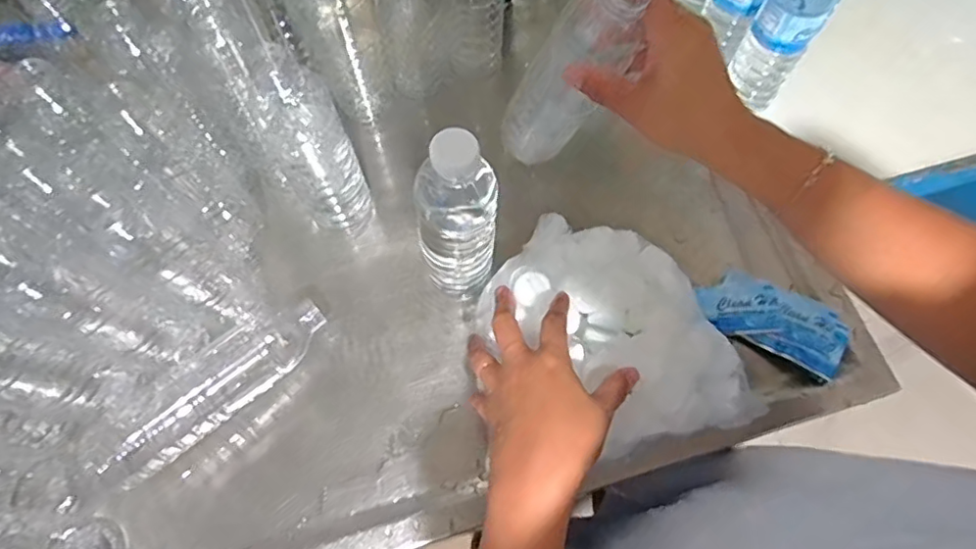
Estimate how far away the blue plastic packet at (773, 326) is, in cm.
51.7
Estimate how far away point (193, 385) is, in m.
0.459
